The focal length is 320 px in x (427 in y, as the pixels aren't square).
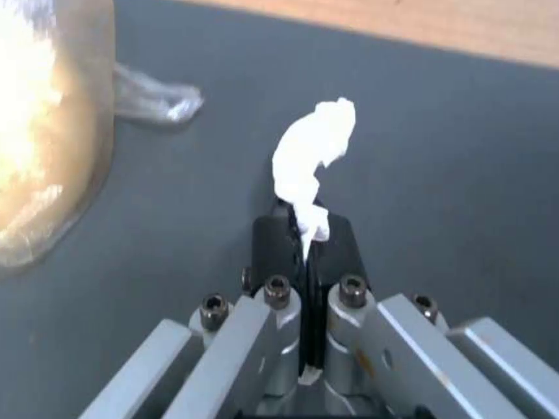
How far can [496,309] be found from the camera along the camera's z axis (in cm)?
12.5

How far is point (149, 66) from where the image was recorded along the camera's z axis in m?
0.171

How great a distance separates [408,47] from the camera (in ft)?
0.624

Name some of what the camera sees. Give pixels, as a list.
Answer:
- tissue (310, 154)

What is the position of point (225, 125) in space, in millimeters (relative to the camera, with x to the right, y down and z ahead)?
(-27, -31, 156)

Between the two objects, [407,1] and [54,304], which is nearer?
[54,304]

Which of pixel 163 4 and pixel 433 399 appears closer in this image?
pixel 433 399

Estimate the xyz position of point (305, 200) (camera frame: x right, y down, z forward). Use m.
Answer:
(0.010, -0.003, 0.124)

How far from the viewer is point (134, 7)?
0.192 m

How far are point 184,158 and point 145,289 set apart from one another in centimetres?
5.0

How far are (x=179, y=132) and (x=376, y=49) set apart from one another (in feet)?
0.394

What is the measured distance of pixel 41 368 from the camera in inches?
4.18

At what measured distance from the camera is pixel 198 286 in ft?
0.396

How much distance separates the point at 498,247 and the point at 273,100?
11.5 cm

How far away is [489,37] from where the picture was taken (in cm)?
20.2

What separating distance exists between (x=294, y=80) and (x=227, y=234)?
79 mm

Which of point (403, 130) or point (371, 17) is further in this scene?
point (371, 17)

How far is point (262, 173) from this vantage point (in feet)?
0.476
